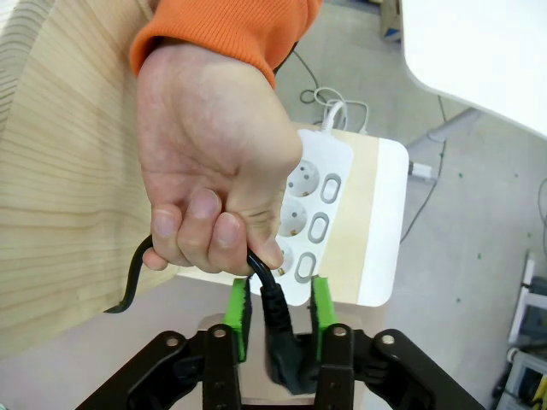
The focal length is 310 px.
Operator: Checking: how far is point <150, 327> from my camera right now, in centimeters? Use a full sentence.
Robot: From the lens, point <150, 327> is about 38.5 cm away.
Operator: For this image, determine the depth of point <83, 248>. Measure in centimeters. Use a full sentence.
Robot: Seen from the camera, point <83, 248> lies at a depth of 14.0 cm.
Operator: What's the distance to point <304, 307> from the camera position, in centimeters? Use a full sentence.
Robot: In camera coordinates, point <304, 307> has a depth of 39.1 cm.
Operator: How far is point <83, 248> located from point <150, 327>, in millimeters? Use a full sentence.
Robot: The 3D distance between point <83, 248> and point <150, 327> comes to 290 mm.
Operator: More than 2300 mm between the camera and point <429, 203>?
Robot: No.
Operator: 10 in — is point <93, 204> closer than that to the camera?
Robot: Yes.
